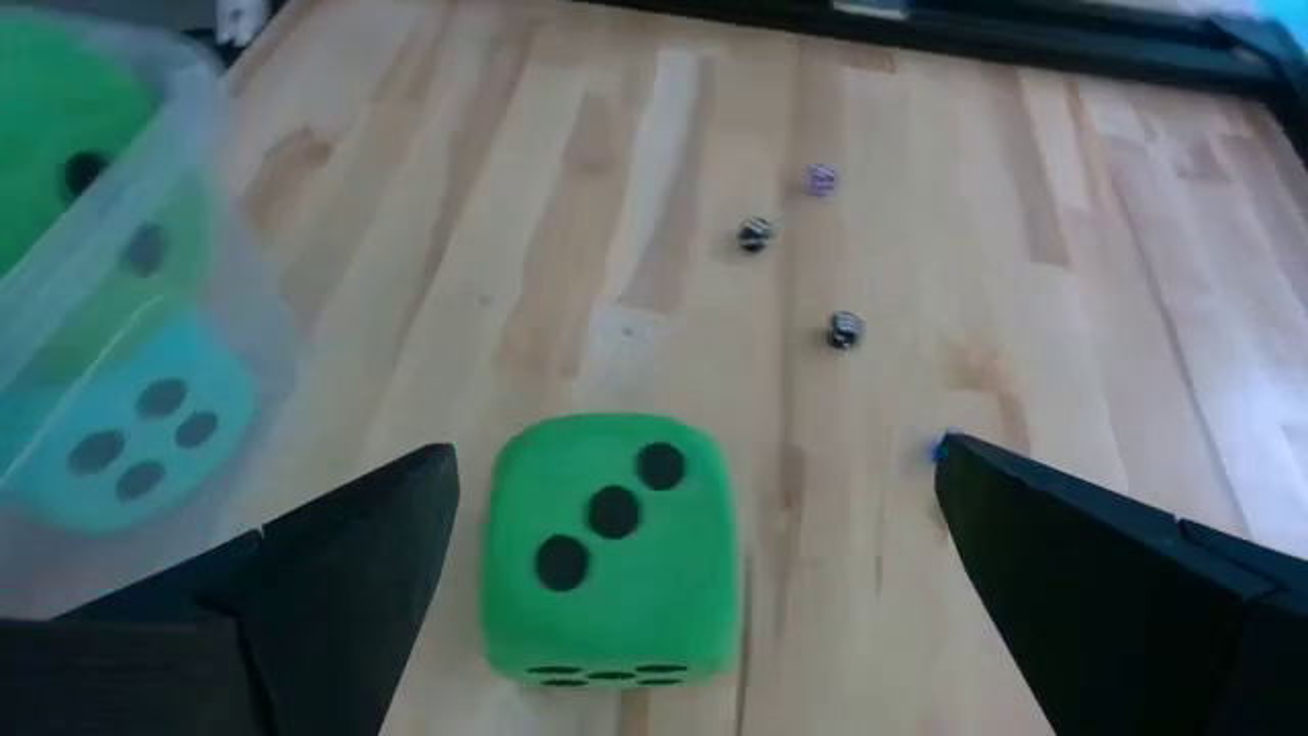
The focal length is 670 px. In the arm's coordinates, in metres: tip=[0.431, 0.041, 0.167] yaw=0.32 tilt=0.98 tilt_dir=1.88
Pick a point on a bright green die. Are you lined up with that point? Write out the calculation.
Bright green die: pixel (610, 573)
Going straight down, the gripper lands at: (680, 630)
Offset right in the image ≈ -0.021 m
Offset up in the image ≈ 0.014 m
Image right, in the arm's axes = (cos(yaw), sin(yaw)) = (cos(0.32), sin(0.32)) = (0.949, 0.315)
Image up, in the arm's axes = (-sin(yaw), cos(yaw)) = (-0.315, 0.949)
Move = offset right · image right + offset up · image up = -0.021 · (0.949, 0.315) + 0.014 · (-0.315, 0.949) = (-0.024, 0.007) m
Goal = tip + move = (0.431, 0.041) + (-0.024, 0.007) = (0.407, 0.048) m
Distance to move = √((-0.024)² + 0.007²) = 0.025 m
Lined up (within 0.02 m)? 0.025 ≥ 0.02, so no
